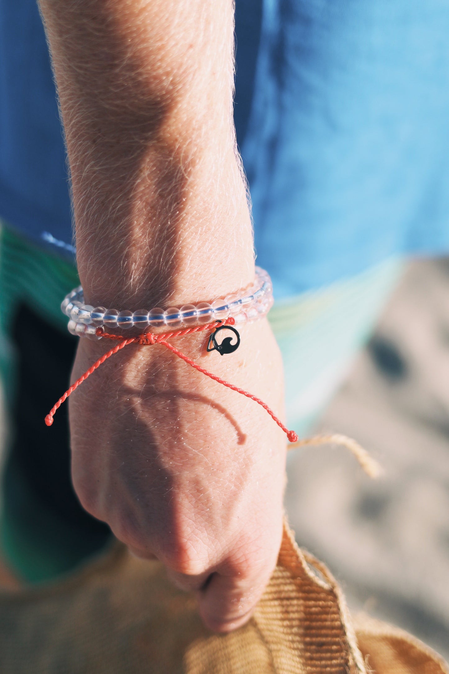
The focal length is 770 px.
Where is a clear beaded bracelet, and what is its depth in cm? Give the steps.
Location: (174, 315)
Endpoints: (69, 321), (270, 301)
Size in the image = √((270 - 69)² + (321 - 301)²) = 202 px
True size ≈ 6.8 cm
Distance = focal length · true size / size in the image = 770 · 6.8 / 202 = 25.9 cm
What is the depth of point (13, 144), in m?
0.33
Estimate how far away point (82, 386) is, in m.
0.27
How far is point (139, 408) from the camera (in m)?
0.26
